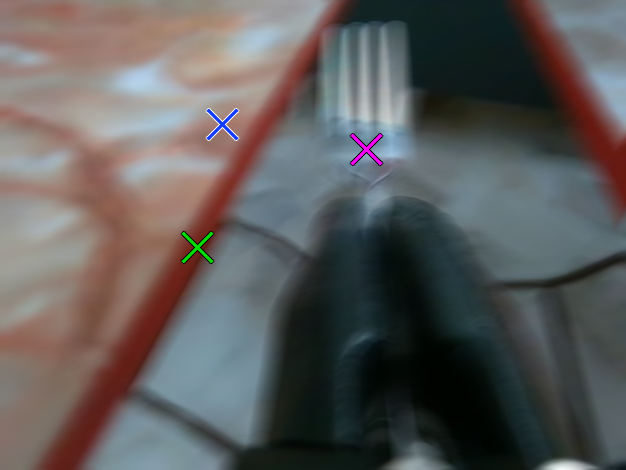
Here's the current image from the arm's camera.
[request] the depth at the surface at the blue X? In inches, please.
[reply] 7.1 inches
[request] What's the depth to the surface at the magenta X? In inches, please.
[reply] 4.4 inches
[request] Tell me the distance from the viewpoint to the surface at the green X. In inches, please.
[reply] 5.5 inches
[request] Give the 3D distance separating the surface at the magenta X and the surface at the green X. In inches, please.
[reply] 2.7 inches
